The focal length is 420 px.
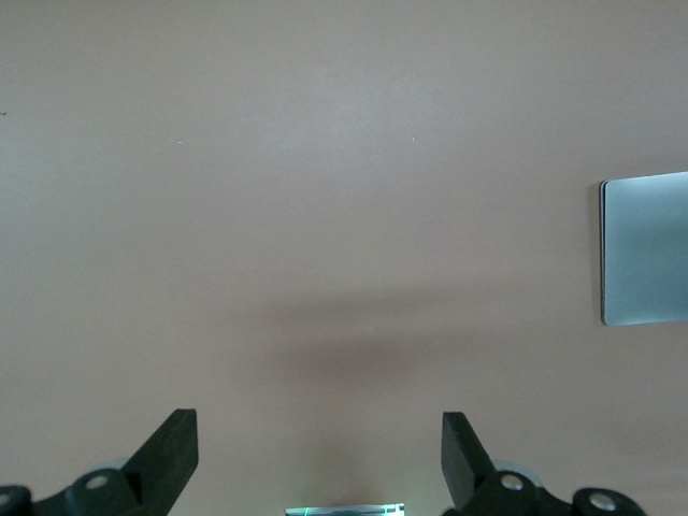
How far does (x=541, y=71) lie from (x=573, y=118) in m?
0.077

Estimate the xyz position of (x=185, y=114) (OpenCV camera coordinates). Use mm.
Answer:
(-226, -207, 578)

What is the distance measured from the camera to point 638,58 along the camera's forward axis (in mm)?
542

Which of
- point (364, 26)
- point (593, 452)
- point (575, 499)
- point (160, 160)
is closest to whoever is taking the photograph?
point (575, 499)

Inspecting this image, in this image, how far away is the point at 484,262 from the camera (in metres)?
0.595

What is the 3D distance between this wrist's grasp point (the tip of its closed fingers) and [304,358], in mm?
476

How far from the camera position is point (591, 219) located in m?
0.579

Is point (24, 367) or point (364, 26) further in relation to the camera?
point (24, 367)

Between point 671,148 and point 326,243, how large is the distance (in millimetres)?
488

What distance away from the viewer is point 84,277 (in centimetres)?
62.4

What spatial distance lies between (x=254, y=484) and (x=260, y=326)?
0.268 m

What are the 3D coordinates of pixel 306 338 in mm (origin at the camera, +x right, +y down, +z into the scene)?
(-60, 113, 625)

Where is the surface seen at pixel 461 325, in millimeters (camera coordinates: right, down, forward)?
(168, 92, 612)

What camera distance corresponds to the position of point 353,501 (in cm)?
66.7

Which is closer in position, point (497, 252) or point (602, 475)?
point (497, 252)

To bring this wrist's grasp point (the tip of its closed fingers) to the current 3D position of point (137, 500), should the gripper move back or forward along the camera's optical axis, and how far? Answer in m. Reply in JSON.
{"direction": "back", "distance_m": 0.075}

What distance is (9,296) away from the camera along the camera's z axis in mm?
634

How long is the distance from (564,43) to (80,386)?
0.866 metres

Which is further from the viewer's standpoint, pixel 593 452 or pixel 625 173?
pixel 593 452

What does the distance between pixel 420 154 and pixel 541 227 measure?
0.652 ft

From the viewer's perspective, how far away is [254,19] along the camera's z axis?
0.554 meters

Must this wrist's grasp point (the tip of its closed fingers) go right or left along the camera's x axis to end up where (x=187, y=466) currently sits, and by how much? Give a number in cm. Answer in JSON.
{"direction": "left", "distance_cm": 4.5}

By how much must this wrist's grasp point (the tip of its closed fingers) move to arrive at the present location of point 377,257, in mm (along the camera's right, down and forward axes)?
(54, -70, 436)

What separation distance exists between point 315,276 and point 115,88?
38.4cm

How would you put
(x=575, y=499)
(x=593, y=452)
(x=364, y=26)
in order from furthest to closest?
(x=593, y=452)
(x=364, y=26)
(x=575, y=499)

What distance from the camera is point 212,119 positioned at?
1.896 ft

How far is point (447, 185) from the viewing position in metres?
0.579
